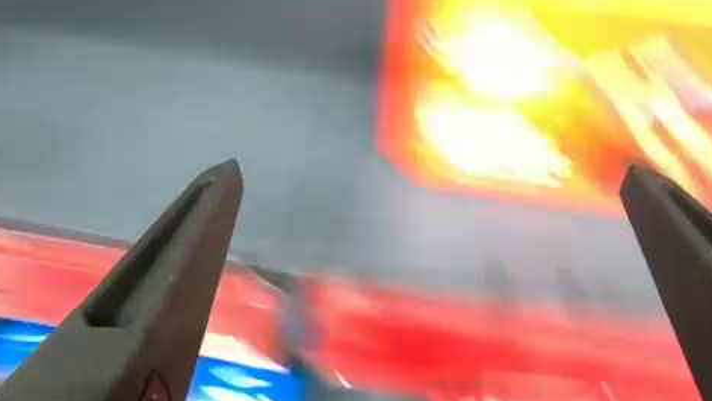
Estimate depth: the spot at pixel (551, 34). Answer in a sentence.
The distance from the camera to the spot at pixel (551, 34) is 16.9 cm.
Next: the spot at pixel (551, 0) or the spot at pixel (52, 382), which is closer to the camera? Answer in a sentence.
Between the spot at pixel (551, 0) and the spot at pixel (52, 382), the one more in the foreground is the spot at pixel (52, 382).
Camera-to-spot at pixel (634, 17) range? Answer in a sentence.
From the viewpoint of this photo, the spot at pixel (634, 17) is 15.8 cm away.
